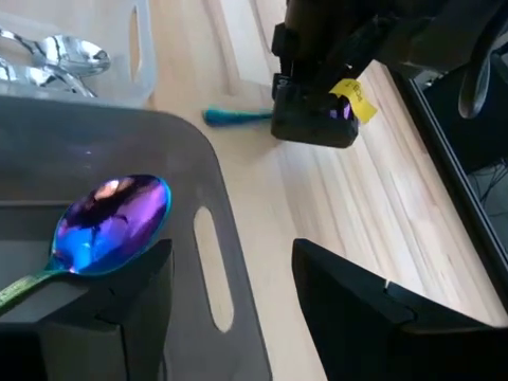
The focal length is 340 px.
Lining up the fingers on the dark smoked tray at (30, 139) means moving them 0.089 m to the left and 0.025 m up.
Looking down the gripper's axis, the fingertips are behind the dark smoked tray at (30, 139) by 0.055 m.
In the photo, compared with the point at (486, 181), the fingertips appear lower.
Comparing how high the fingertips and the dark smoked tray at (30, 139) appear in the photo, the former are lower.
